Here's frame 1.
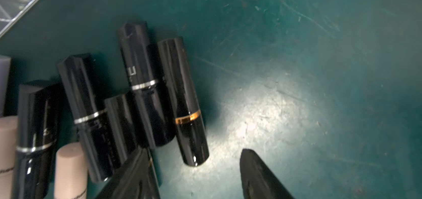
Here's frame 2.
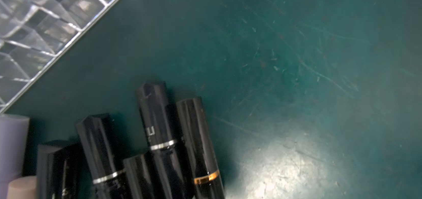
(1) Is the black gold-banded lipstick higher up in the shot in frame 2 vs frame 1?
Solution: No.
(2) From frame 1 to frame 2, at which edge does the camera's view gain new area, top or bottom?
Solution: Top.
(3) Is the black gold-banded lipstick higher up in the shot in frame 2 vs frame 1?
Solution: No.
